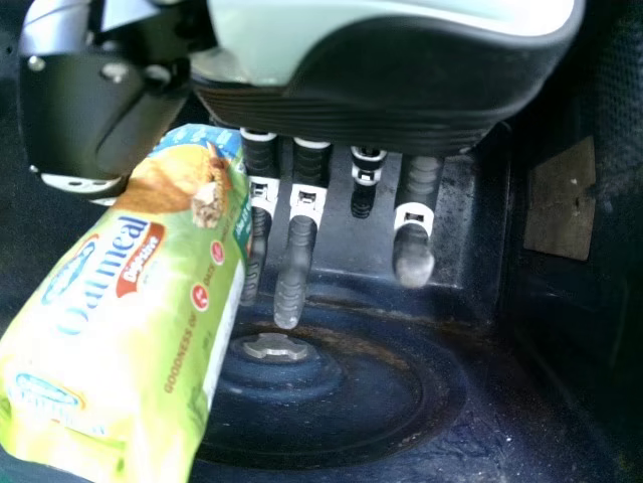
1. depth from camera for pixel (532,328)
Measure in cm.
19.4 centimetres.
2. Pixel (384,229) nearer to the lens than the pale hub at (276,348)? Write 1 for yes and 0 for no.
0
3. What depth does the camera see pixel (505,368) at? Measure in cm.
18.6 centimetres.
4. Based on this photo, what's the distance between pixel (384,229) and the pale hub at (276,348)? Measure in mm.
174 millimetres.
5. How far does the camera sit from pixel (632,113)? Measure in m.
0.098 metres.
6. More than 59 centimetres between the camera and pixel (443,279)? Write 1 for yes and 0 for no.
0
